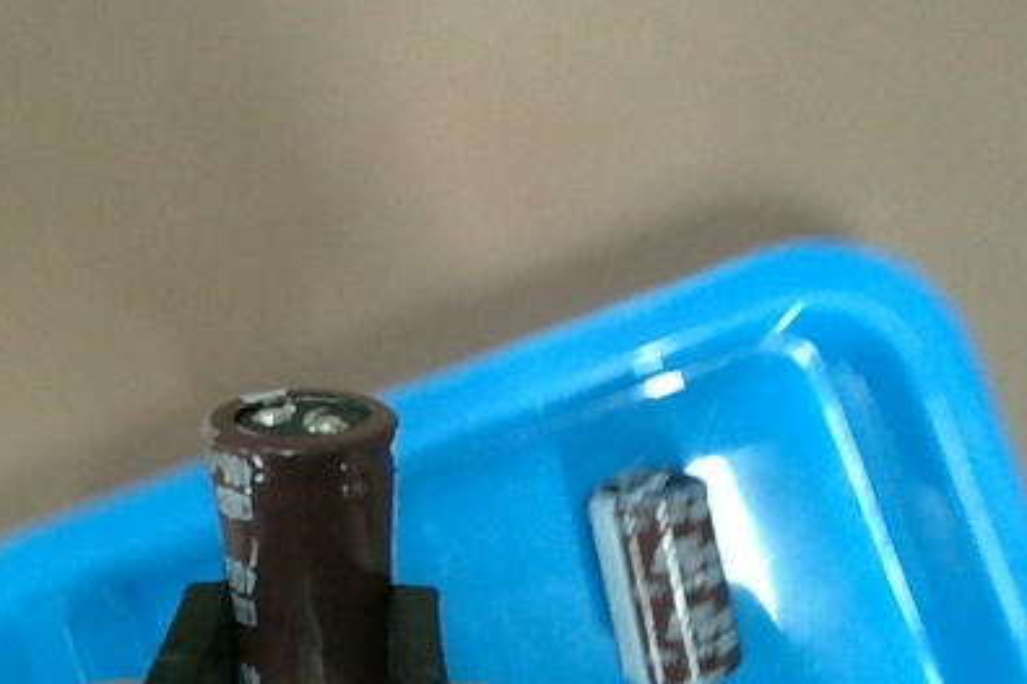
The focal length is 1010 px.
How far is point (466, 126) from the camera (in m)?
0.26
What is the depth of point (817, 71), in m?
0.25
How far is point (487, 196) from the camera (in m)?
0.26
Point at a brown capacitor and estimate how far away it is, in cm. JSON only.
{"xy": [305, 602], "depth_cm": 14.6}
